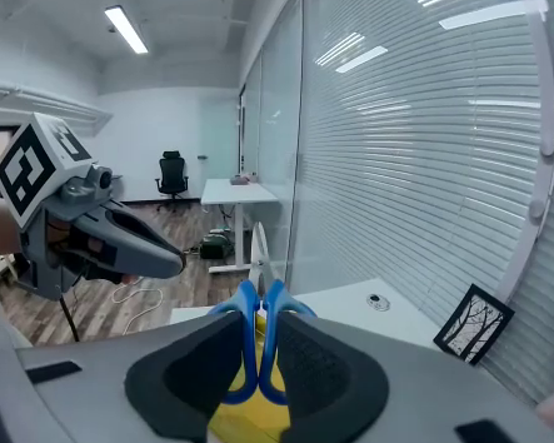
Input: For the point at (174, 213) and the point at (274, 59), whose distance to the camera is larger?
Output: point at (174, 213)
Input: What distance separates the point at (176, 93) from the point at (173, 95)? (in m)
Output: 0.09
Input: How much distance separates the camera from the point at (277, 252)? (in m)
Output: 1.68
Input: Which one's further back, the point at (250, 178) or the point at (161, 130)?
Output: point at (161, 130)
